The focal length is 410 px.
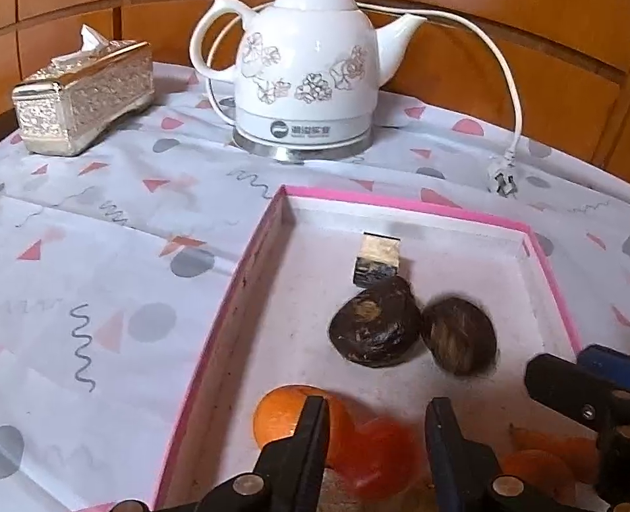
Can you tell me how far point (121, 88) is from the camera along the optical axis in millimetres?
437

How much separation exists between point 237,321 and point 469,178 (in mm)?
279

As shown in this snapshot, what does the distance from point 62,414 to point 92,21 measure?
691 mm

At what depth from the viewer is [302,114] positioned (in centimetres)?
35.7

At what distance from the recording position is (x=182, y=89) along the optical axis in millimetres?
531

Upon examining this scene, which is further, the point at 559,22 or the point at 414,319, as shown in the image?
the point at 559,22

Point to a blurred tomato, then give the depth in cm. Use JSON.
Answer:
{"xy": [381, 456], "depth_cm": 13.0}

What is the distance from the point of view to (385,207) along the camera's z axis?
11.18 inches

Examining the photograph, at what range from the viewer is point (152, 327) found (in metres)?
0.219

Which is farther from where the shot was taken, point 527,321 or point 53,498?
point 527,321

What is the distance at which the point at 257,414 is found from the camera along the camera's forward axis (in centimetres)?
14.6

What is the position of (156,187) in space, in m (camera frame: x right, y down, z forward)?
(-0.141, -0.062, 0.336)

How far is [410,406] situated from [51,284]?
0.247 m

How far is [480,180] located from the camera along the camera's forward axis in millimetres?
381

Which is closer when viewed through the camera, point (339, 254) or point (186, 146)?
point (339, 254)

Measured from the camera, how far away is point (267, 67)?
1.104 ft

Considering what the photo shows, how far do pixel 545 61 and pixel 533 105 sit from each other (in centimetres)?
5.8

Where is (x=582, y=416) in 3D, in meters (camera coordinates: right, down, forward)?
(0.085, 0.051, 0.102)
